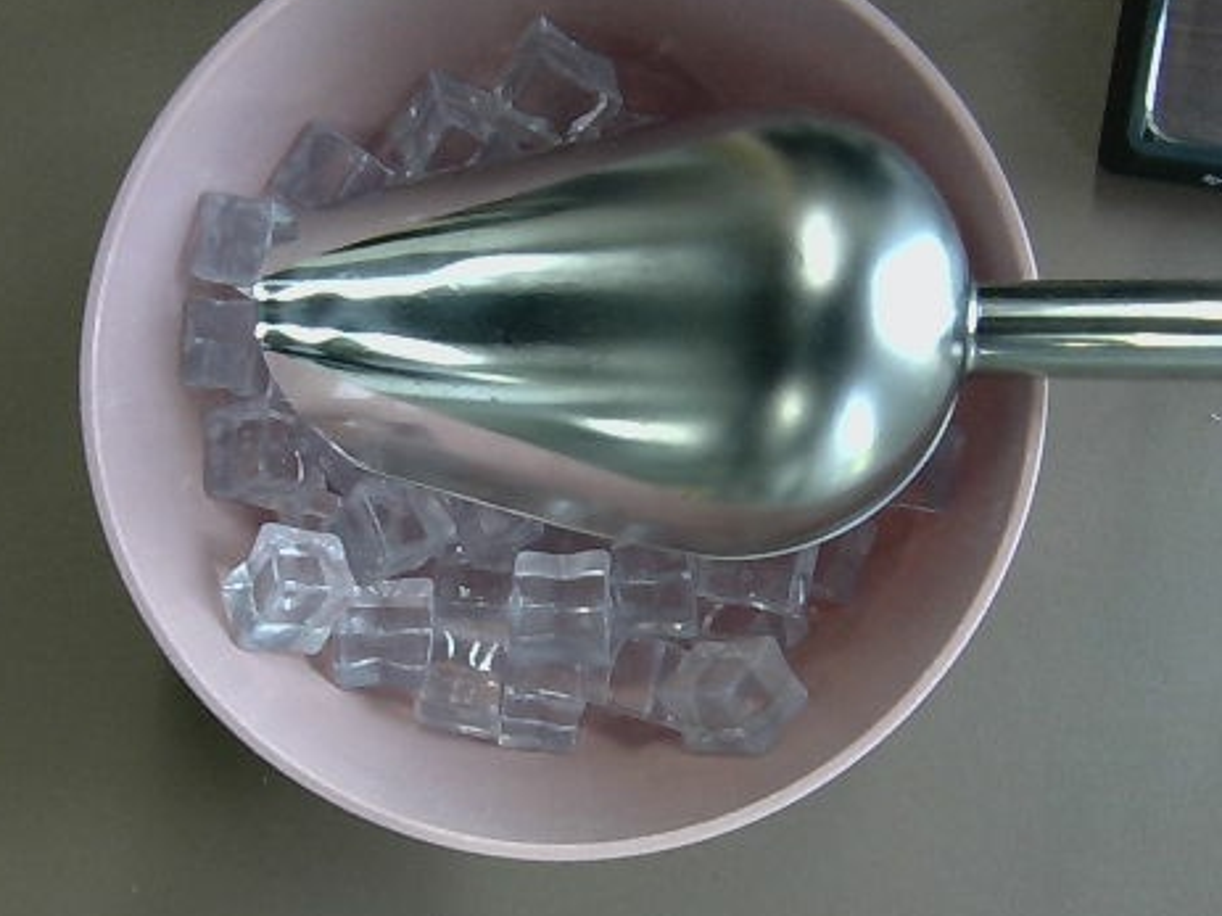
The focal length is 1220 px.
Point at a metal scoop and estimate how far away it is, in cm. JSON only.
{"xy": [703, 344], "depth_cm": 23.6}
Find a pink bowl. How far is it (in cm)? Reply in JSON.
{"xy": [339, 43], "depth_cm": 27.2}
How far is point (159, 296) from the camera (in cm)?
27.4
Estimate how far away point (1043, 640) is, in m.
0.345
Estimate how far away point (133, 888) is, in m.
0.352
